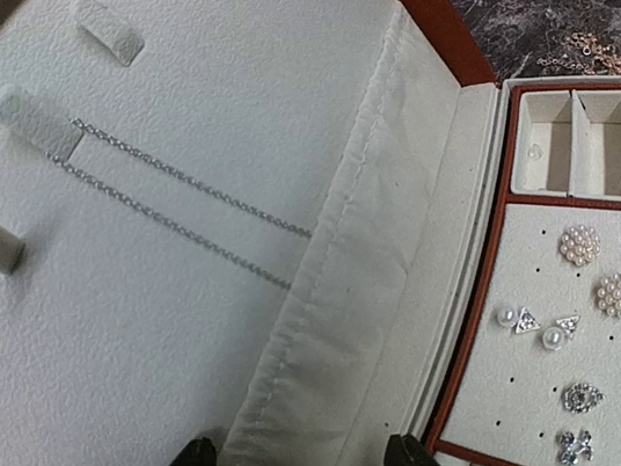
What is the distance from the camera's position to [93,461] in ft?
0.269

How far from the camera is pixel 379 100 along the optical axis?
5.76 inches

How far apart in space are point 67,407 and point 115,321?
2.7 cm

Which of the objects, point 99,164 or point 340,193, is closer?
point 99,164

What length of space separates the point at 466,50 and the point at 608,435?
161 mm

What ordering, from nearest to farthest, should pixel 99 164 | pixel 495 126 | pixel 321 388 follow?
pixel 99 164 < pixel 321 388 < pixel 495 126

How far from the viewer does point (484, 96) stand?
167 millimetres

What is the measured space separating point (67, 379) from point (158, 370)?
0.024 m

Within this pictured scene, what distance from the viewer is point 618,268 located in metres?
0.101

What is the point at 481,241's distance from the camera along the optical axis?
0.139 m

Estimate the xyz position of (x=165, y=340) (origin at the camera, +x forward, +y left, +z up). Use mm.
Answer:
(96, 38, -28)

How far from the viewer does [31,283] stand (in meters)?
0.076

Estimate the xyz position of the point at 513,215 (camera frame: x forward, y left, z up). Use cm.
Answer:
(13.3, -7.5, 0.7)

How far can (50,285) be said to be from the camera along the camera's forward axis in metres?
0.079

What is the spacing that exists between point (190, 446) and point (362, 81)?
13.3 cm

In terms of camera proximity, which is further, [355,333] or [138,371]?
[355,333]

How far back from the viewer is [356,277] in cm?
13.3

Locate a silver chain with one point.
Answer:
[192,182]
